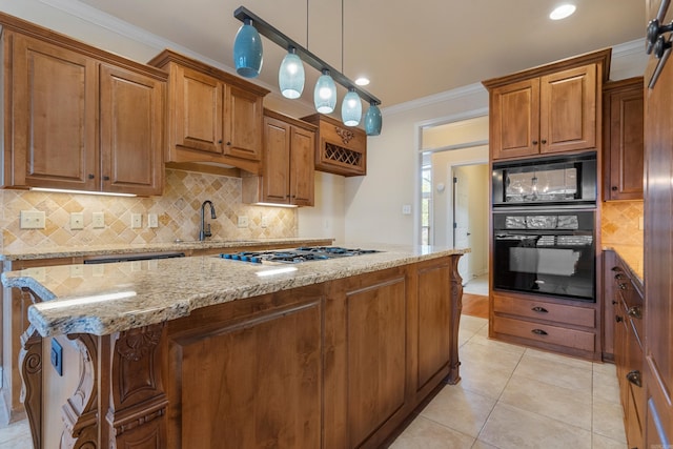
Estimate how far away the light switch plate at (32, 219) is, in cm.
211.4
